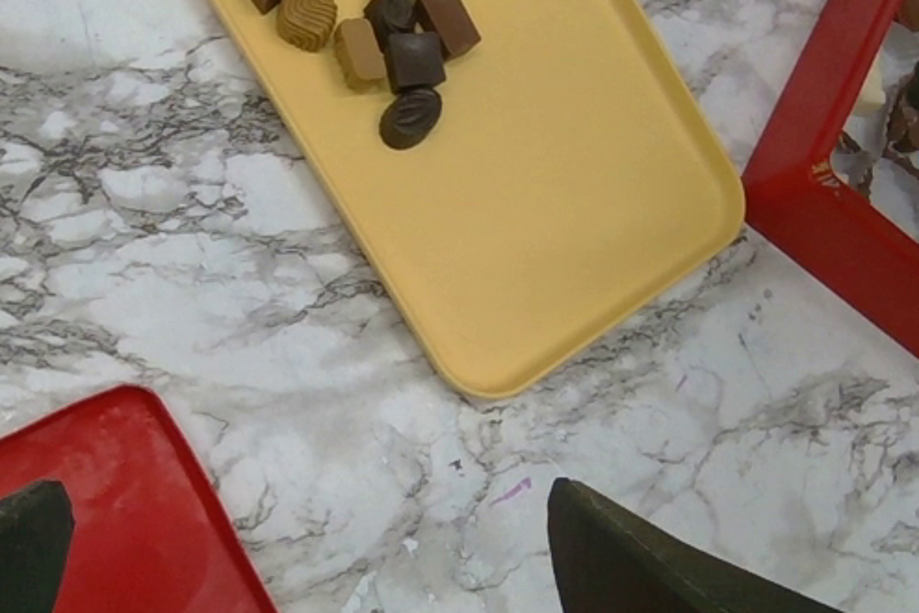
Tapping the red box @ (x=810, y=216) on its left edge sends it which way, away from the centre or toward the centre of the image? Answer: away from the centre
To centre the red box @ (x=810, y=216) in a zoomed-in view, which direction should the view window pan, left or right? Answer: right
